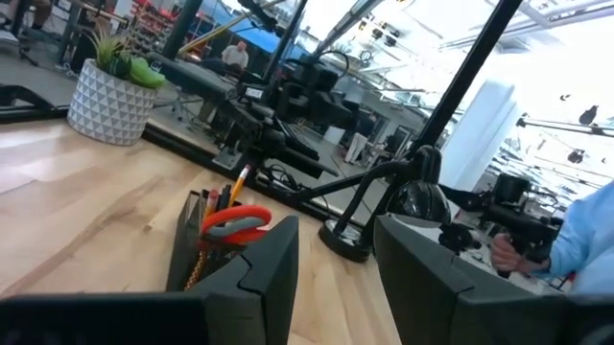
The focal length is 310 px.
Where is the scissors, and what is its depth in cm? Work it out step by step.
Position in the image: (242, 218)
Endpoints: (201, 226), (265, 224)
Span in the image = √((265 − 201)² + (226 − 224)²) = 64 px
True span ≈ 6.0 cm
Distance from the camera = focal length × true span / span in the image = 310 × 6.0 / 64 = 29.1 cm
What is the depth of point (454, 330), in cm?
5.9
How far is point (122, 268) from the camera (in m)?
0.288
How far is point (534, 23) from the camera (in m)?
2.957
